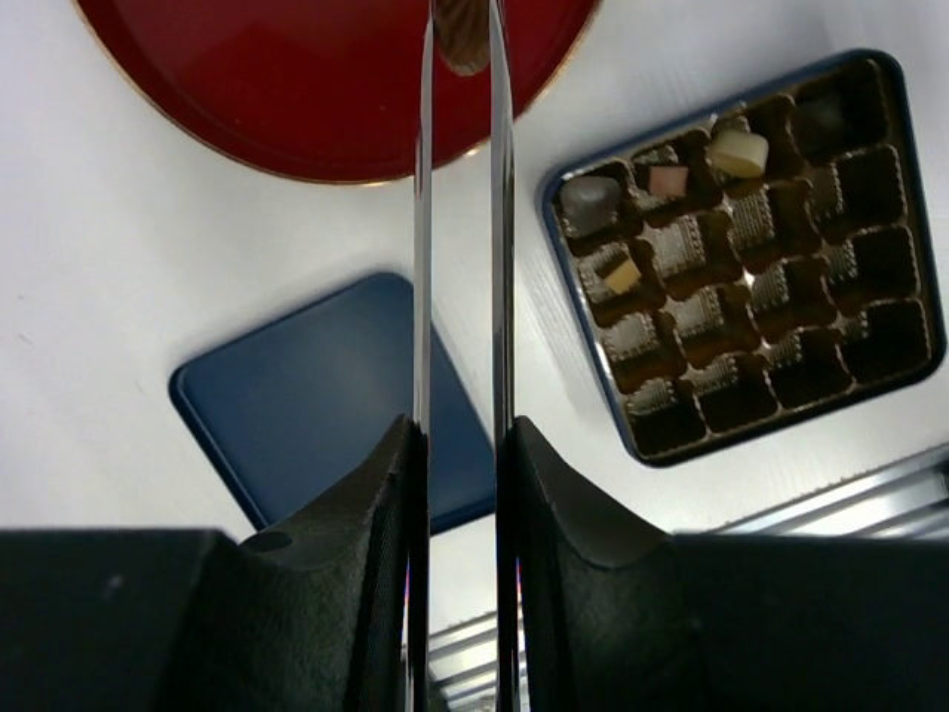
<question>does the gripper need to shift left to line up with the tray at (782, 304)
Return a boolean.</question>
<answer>false</answer>
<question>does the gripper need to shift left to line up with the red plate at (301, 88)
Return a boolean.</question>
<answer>true</answer>
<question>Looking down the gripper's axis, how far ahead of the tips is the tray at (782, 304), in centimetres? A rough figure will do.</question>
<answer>17 cm</answer>
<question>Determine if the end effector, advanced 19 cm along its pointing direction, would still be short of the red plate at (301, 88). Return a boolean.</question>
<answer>true</answer>
